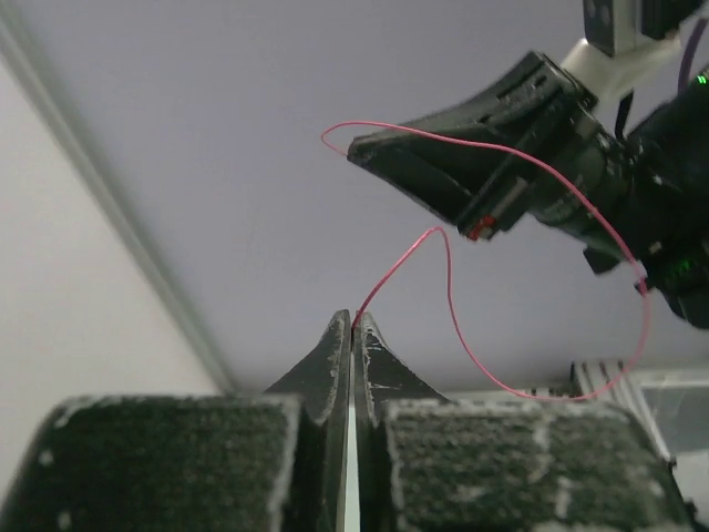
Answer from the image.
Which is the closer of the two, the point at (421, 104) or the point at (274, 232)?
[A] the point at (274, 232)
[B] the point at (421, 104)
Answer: B
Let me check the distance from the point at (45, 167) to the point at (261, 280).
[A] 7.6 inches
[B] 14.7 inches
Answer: B
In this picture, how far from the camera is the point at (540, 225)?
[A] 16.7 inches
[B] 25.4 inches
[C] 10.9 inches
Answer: B
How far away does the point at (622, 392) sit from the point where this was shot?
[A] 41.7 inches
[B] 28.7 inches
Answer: B
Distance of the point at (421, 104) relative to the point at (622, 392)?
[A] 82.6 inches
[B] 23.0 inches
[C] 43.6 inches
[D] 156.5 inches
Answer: B
